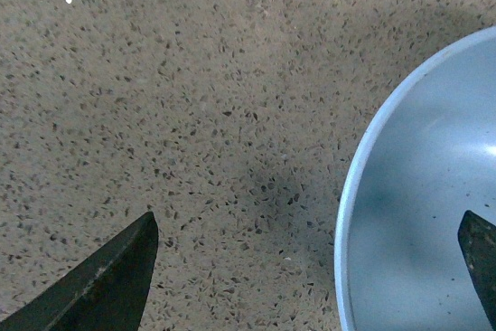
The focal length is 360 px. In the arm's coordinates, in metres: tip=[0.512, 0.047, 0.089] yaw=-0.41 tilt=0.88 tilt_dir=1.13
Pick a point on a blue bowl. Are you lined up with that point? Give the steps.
Blue bowl: at (464, 137)
Spot straight below the gripper: (288, 240)
Gap right in the picture ≈ 0.071 m
Gap up in the picture ≈ 0.041 m
Picture right, in the arm's axes = (cos(yaw), sin(yaw)) = (cos(-0.41), sin(-0.41)) = (0.917, -0.399)
Picture up, in the arm's axes = (-sin(yaw), cos(yaw)) = (0.399, 0.917)
Move = gap right * picture right + gap up * picture up = 0.071 * (0.917, -0.399) + 0.041 * (0.399, 0.917) = (0.081, 0.009) m
Goal = tip + move = (0.512, 0.047) + (0.081, 0.009) = (0.593, 0.056) m
Length of the move = sqrt(0.081^2 + 0.009^2) = 0.081 m
Lined up (within 0.02 m)? 0.081 >= 0.02, so no
